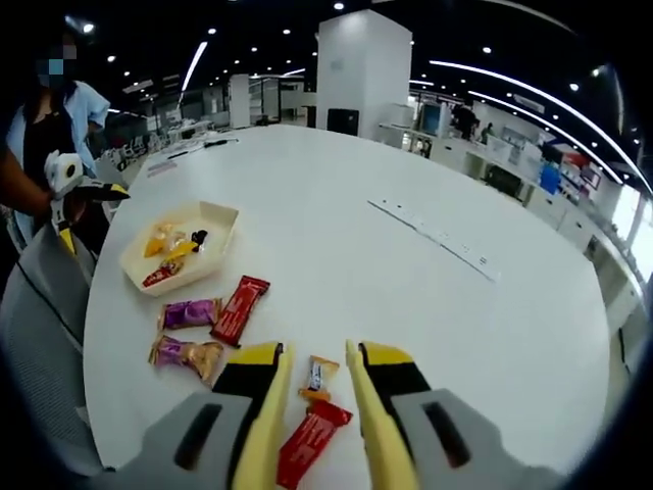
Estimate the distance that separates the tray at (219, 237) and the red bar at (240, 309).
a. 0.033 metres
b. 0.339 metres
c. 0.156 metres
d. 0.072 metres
c
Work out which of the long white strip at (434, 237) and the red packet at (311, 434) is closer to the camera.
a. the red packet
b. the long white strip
a
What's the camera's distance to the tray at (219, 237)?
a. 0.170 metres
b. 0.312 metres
b
